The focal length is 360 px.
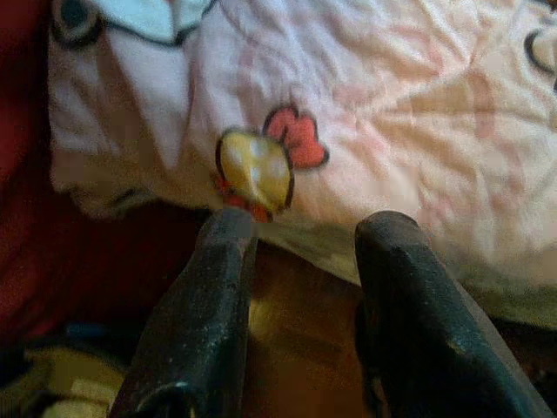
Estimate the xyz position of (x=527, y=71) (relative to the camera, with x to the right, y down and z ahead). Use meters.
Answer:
(0.169, -0.091, 0.232)

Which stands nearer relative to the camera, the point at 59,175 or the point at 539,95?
the point at 539,95

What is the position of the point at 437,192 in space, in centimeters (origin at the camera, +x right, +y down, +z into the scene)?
(10.6, -1.0, 23.2)

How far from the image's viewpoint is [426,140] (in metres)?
0.242

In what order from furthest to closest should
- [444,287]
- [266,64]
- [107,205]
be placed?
[107,205], [266,64], [444,287]

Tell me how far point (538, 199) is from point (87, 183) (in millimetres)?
369

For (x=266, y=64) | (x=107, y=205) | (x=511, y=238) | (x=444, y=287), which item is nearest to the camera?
(x=444, y=287)

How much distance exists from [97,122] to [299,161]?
0.187 metres

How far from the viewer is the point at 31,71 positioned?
31.3 cm

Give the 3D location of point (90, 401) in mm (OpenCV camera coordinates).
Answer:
(-269, 281, 505)

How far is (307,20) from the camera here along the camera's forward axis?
11.02 inches

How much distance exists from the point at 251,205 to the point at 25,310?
33.0 centimetres

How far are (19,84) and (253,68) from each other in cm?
21.4

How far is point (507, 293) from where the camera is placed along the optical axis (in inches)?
12.21

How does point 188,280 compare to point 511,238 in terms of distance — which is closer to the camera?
point 188,280

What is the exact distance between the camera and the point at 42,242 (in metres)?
0.398

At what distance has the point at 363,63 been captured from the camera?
0.263m

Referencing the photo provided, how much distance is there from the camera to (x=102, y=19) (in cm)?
28.1

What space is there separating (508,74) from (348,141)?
0.118 metres

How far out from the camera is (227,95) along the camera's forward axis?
254mm

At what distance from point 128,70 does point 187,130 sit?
0.247ft

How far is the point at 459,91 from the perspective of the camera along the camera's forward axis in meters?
0.245

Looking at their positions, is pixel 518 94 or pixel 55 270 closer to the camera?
pixel 518 94
